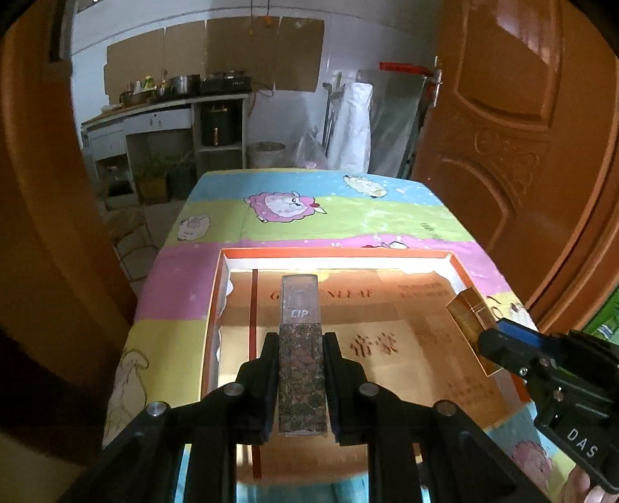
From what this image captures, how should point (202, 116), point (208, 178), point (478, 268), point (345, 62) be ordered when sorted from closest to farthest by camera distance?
point (478, 268), point (208, 178), point (202, 116), point (345, 62)

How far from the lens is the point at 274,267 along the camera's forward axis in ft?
0.954

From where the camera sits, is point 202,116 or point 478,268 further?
point 202,116

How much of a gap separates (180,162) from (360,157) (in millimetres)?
1221

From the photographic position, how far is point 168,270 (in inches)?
10.88

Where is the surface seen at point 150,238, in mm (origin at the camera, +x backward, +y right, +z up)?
(-1288, -925, 95)

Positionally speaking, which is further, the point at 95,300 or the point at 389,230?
the point at 389,230

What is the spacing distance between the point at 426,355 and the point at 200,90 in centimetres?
168.6

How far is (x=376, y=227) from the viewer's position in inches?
15.49

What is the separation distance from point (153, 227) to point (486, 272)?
164.5 cm

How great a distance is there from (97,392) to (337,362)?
22.1 centimetres

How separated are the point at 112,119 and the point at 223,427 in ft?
6.187

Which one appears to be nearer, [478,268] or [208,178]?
[478,268]

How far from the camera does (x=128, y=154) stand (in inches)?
52.08

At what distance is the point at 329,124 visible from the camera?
173.5 cm

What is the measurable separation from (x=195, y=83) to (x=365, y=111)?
107.9 centimetres

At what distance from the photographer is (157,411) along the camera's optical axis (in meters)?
0.058

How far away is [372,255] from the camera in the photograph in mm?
300

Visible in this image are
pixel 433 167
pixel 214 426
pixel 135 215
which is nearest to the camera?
pixel 214 426

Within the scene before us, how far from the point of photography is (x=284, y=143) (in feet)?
6.423

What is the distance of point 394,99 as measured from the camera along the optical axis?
1371 millimetres

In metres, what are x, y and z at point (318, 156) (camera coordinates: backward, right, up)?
(-1.346, 0.052, 0.524)

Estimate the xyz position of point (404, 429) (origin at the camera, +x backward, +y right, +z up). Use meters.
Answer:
(-0.055, 0.027, -0.049)
